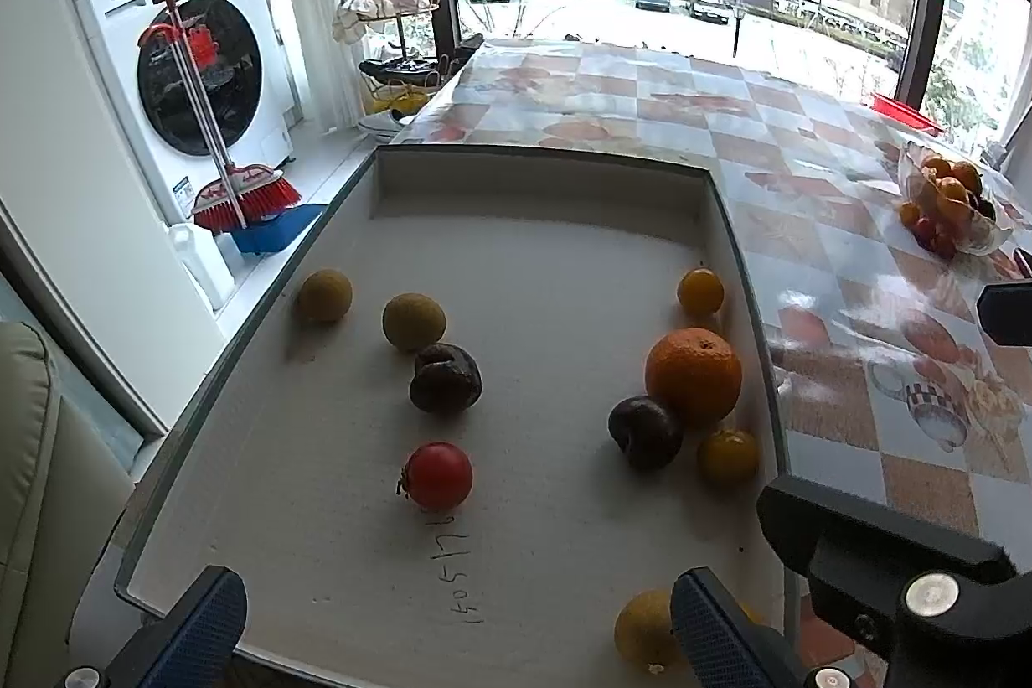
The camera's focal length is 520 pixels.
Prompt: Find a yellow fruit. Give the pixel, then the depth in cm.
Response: <647, 631>, 13.0 cm

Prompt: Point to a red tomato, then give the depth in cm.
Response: <437, 474>, 16.8 cm

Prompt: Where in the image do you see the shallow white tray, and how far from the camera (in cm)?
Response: <538, 185>, 28.5 cm

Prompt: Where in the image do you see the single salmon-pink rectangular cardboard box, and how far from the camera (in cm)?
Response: The camera can't see the single salmon-pink rectangular cardboard box from here.

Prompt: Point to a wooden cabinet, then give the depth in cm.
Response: No wooden cabinet in view, so I can't say.

